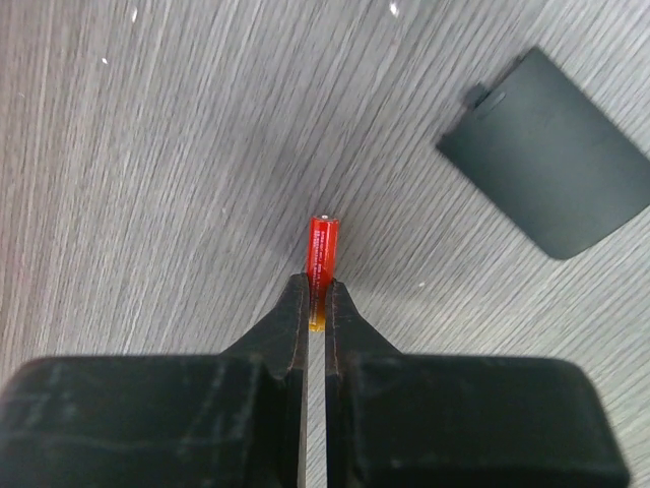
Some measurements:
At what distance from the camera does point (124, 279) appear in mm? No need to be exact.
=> 185 millimeters.
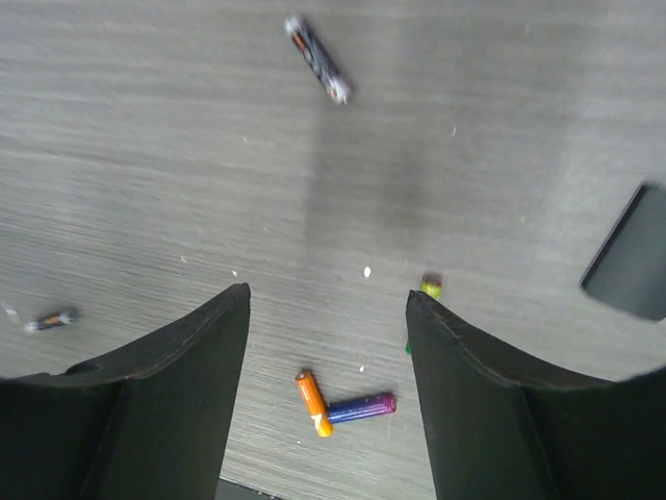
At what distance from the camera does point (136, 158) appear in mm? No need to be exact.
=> 236 millimeters.
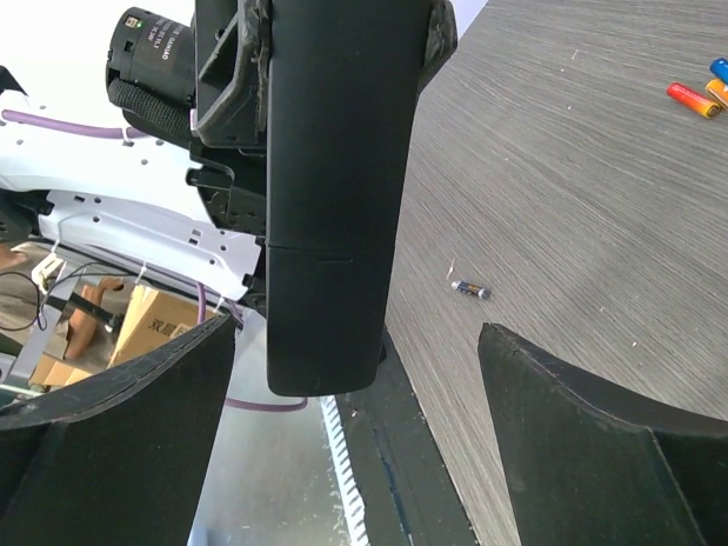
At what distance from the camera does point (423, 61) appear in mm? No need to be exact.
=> 112 millimeters.
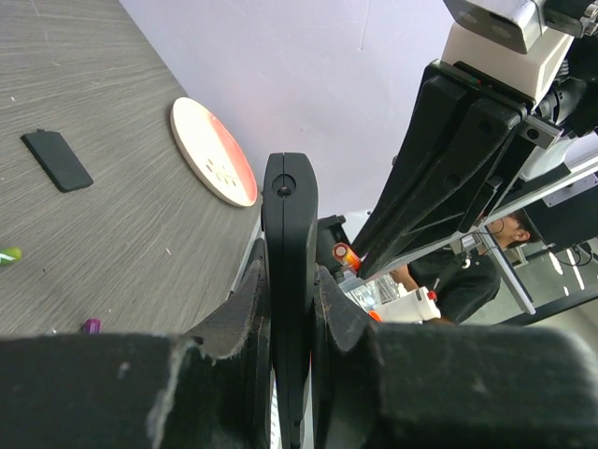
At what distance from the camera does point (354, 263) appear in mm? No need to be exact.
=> 225 millimeters.
